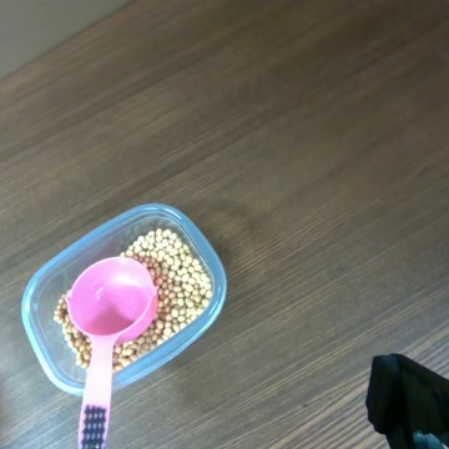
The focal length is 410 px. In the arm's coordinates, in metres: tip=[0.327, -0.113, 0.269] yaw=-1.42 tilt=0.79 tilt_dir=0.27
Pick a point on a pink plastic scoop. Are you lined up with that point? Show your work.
Pink plastic scoop: pixel (112, 292)
Going straight down, the gripper lands at: (225, 374)
Error right in the picture ≈ -0.097 m
Error up in the picture ≈ 0.068 m
Picture right, in the arm's axes = (cos(yaw), sin(yaw)) = (cos(-1.42), sin(-1.42)) = (0.150, -0.989)
Picture up, in the arm's axes = (-sin(yaw), cos(yaw)) = (0.989, 0.150)
Move = error right × picture right + error up × picture up = -0.097 × (0.150, -0.989) + 0.068 × (0.989, 0.150) = (0.053, 0.106) m
New position = tip + move = (0.327, -0.113) + (0.053, 0.106) = (0.380, -0.007) m
Distance to move = √(0.053² + 0.106²) = 0.119 m
Lined up (within 0.02 m)? 0.119 ≥ 0.02, so no
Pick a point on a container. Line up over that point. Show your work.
Container: pixel (112, 236)
Going straight down, the gripper lands at: (225, 374)
Error right in the picture ≈ -0.090 m
Error up in the picture ≈ 0.111 m
Picture right, in the arm's axes = (cos(yaw), sin(yaw)) = (cos(-1.42), sin(-1.42)) = (0.150, -0.989)
Picture up, in the arm's axes = (-sin(yaw), cos(yaw)) = (0.989, 0.150)
Move = error right × picture right + error up × picture up = -0.090 × (0.150, -0.989) + 0.111 × (0.989, 0.150) = (0.096, 0.106) m
New position = tip + move = (0.327, -0.113) + (0.096, 0.106) = (0.423, -0.007) m
Distance to move = √(0.096² + 0.106²) = 0.143 m
Lined up already (within 0.02 m)? 0.143 ≥ 0.02, so no
